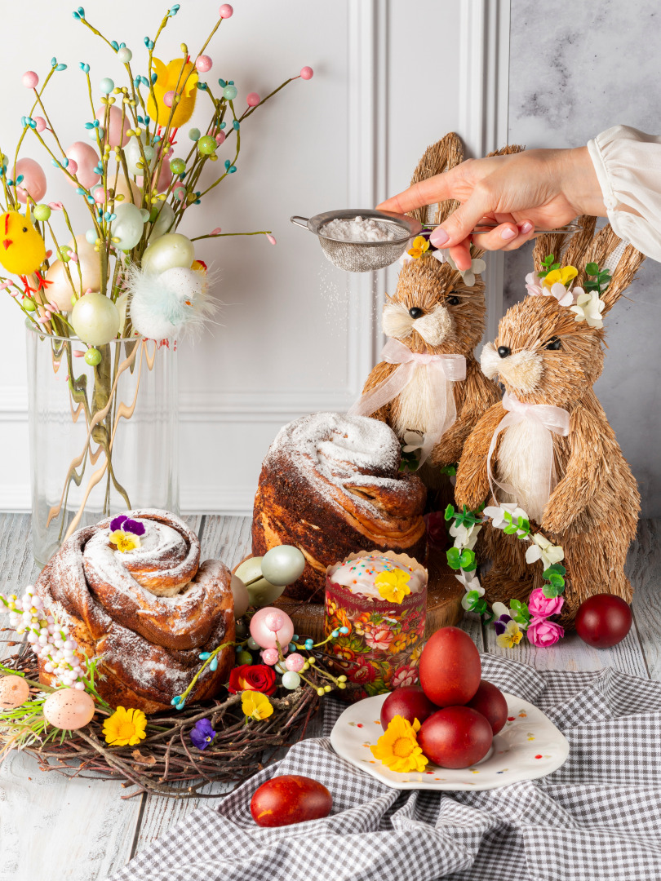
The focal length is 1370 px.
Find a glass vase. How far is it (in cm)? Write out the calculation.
Pixel: (99, 432)
Endpoints: (42, 564), (118, 339)
Size in pixels = sqrt((118 - 42)^2 + (564 - 339)^2) = 237 px
Real size ≈ 22.0 cm
Depth = focal length * real size / size in pixels = 1370 * 22.0 / 237 = 127.2 cm
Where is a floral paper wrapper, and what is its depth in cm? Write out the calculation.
Pixel: (375, 636)
Endpoints: (358, 555), (386, 691)
Size in pixels = sqrt((386 - 358)^2 + (691 - 555)^2) = 139 px
Real size ≈ 10.8 cm
Depth = focal length * real size / size in pixels = 1370 * 10.8 / 139 = 106.4 cm
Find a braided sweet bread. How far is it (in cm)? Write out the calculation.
Pixel: (144, 610)
Endpoints: (73, 535), (218, 690)
Size in pixels = sqrt((218 - 73)^2 + (690 - 535)^2) = 212 px
Real size ≈ 15.6 cm
Depth = focal length * real size / size in pixels = 1370 * 15.6 / 212 = 100.8 cm
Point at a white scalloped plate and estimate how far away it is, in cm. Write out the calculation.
Pixel: (493, 772)
Endpoints: (332, 745), (569, 752)
Size in pixels = sqrt((569 - 332)^2 + (752 - 745)^2) = 237 px
Real size ≈ 17.2 cm
Depth = focal length * real size / size in pixels = 1370 * 17.2 / 237 = 99.4 cm
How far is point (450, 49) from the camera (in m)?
1.30
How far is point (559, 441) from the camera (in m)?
1.18
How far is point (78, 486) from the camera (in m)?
1.27
